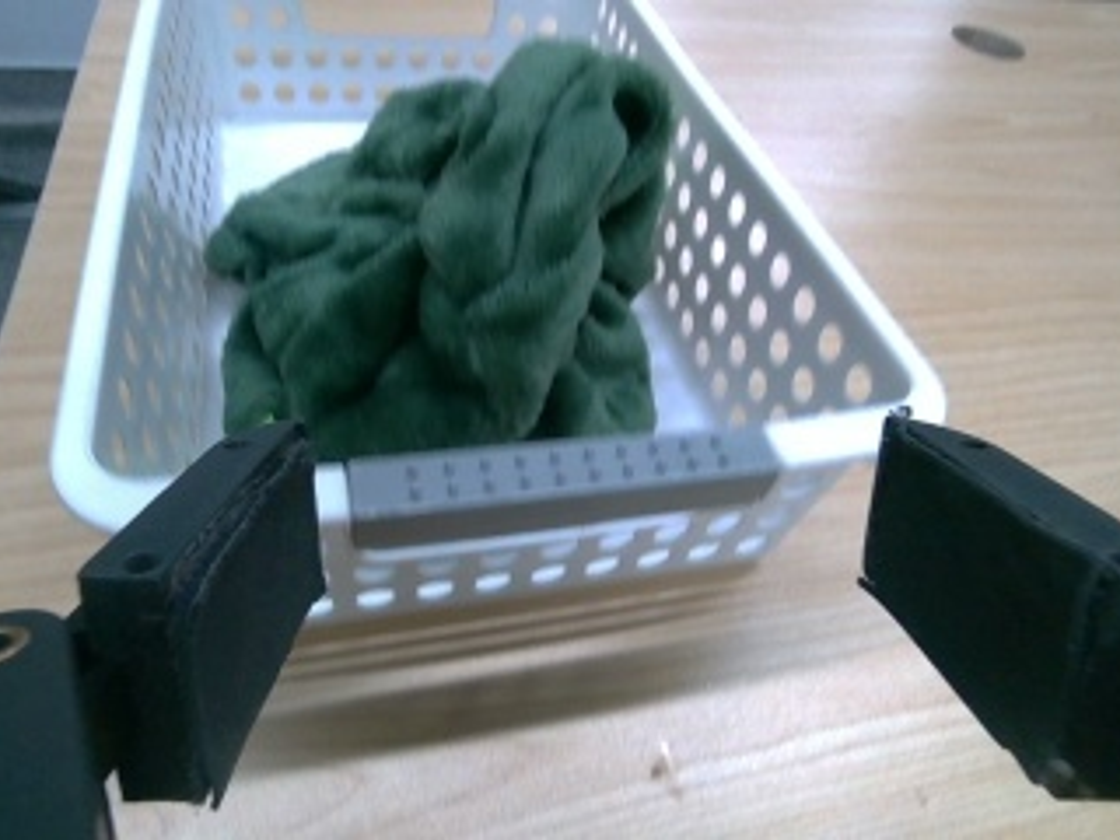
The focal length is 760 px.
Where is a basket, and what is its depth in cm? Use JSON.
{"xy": [460, 526], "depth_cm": 13.5}
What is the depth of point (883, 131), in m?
0.403
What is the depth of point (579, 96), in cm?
18.2
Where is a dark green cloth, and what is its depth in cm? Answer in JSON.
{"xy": [439, 257], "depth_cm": 17.1}
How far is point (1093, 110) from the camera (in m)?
0.456
